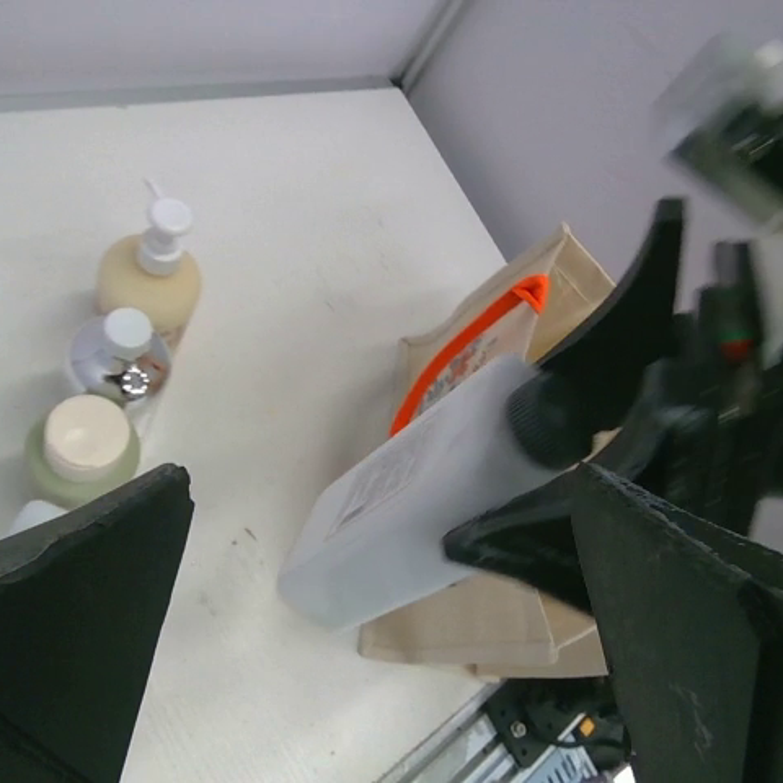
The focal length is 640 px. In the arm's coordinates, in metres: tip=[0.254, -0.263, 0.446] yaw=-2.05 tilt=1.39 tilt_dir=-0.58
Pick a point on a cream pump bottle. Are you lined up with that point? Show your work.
Cream pump bottle: at (147, 273)
Going straight down, the gripper lands at: (120, 653)
Gap right in the picture ~ -0.047 m, ignoring height (the point only appears right of the landing spot because of the viewpoint)
Gap up in the picture ~ 0.245 m
Picture right, in the arm's axes = (cos(yaw), sin(yaw)) = (cos(-2.05), sin(-2.05)) = (-0.461, -0.887)
Picture up, in the arm's axes = (-sin(yaw), cos(yaw)) = (0.887, -0.461)
Move = gap right * picture right + gap up * picture up = -0.047 * (-0.461, -0.887) + 0.245 * (0.887, -0.461) = (0.239, -0.071) m
New position = tip + move = (0.254, -0.263) + (0.239, -0.071) = (0.493, -0.334) m
Length of the move = sqrt(0.239**2 + (-0.071)**2) = 0.249 m
Lined up (within 0.02 m)? 0.249 >= 0.02, so no
